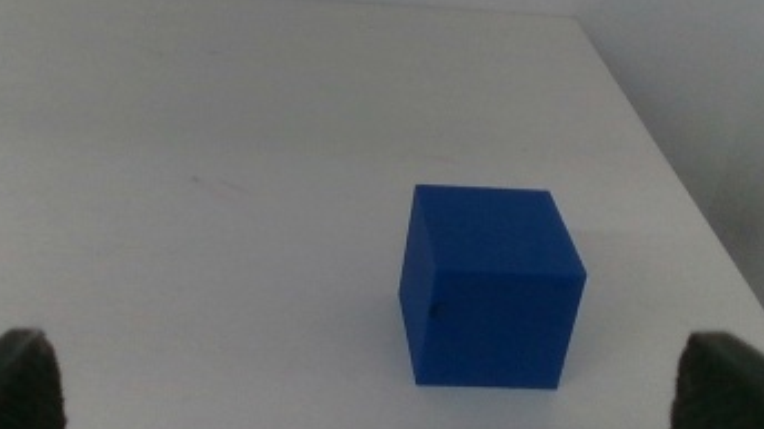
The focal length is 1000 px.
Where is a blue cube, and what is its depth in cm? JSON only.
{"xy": [491, 283], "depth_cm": 32.1}
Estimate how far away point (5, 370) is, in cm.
10.2
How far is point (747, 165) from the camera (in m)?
0.669
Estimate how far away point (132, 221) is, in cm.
41.3
